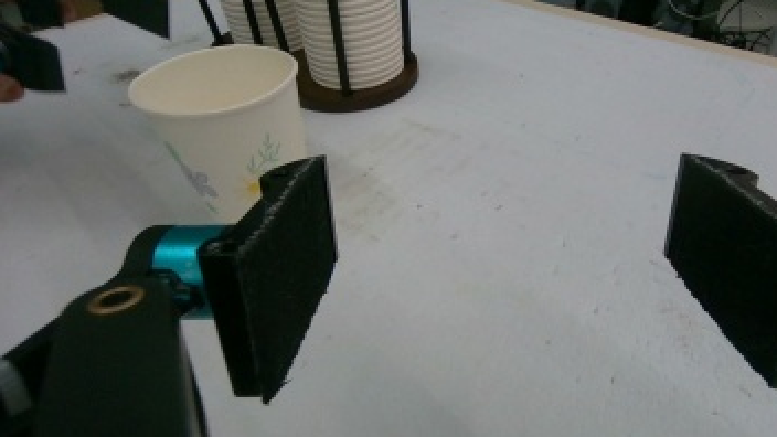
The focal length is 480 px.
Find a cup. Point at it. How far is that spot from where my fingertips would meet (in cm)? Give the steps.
Where the fingertips would meet: at (500, 239), depth ≈ 11.2 cm
Cup: at (221, 122), depth ≈ 19.7 cm
Ahead = object depth − fingertip depth = 19.7 − 11.2 = 8.5 cm
Right of the fingertips ≈ -10.8 cm
Down from the fingertips ≈ -4.3 cm
Distance = √(ahead² + right² + down²) = √(8.5² + (-10.8)² + (-4.3)²) = 14.4 cm
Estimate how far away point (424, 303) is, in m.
0.219
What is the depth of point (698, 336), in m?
0.202
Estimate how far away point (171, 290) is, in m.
0.073
